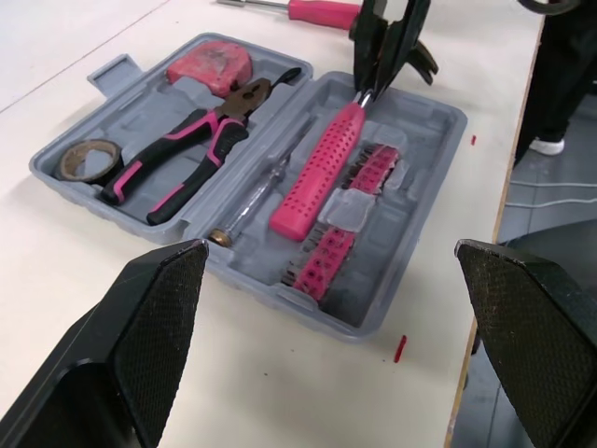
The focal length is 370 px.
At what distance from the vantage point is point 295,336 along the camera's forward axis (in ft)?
0.65

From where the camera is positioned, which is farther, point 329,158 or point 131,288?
point 329,158

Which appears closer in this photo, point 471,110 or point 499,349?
point 499,349

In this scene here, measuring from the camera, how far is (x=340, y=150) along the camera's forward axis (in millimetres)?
251

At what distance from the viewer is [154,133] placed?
0.899 feet

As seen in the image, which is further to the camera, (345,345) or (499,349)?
(345,345)

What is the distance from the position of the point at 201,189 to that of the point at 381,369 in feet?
0.49

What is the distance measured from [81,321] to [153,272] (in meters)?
0.01

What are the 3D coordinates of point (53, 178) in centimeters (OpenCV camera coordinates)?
(-15.9, -2.8, 23.7)

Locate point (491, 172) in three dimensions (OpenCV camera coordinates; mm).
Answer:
(144, -37, 273)

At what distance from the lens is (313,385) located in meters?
0.18

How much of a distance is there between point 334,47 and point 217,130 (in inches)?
6.73

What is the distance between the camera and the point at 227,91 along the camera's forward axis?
300mm

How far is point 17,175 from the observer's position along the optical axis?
0.26m

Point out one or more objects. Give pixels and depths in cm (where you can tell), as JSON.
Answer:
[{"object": "open tool case", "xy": [149, 118], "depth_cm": 28.5}, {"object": "screwdriver", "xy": [317, 12]}]

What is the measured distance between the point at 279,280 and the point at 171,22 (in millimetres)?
330

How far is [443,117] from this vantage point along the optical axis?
11.10 inches

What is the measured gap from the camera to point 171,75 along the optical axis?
30.9 centimetres
